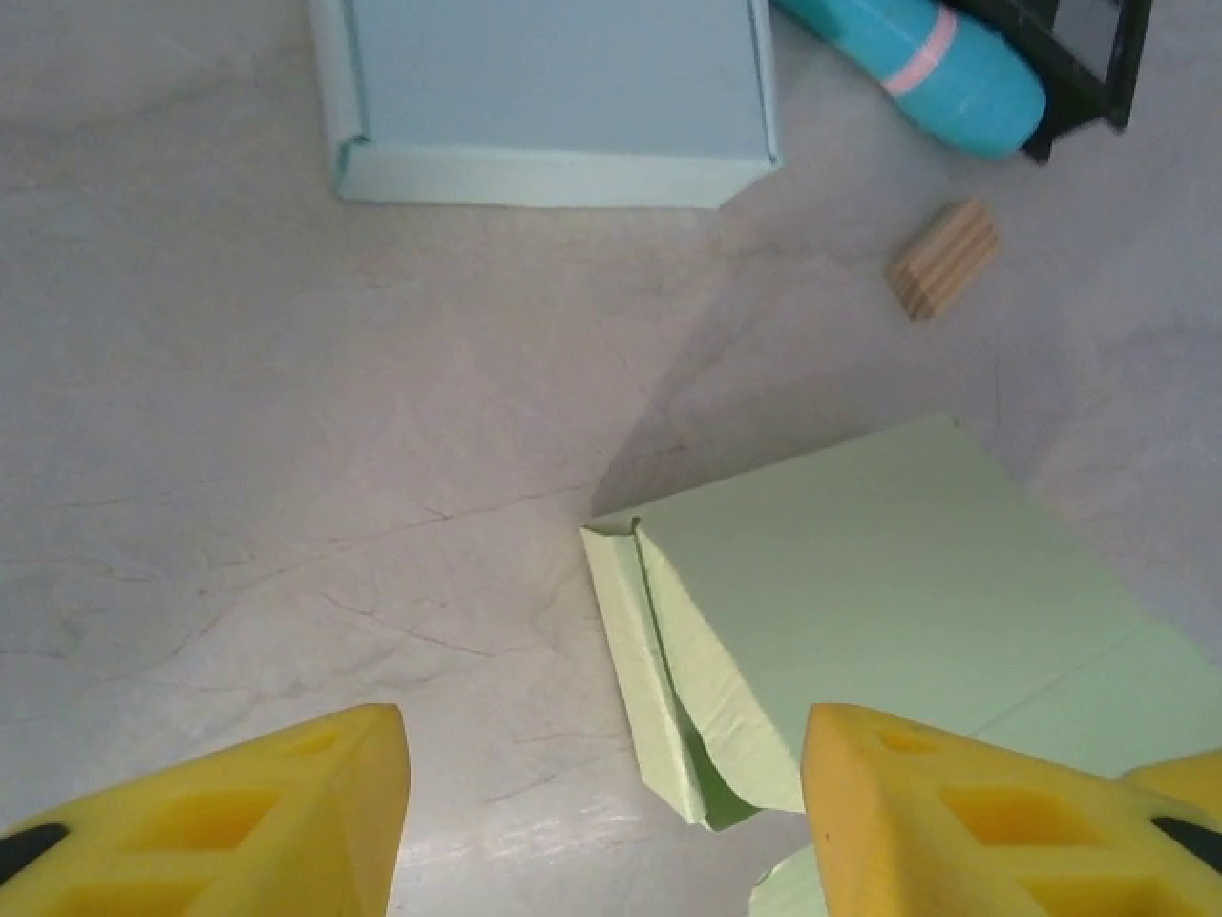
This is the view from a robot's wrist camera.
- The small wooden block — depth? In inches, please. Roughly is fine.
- It's about 13 inches away.
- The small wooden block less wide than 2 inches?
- yes
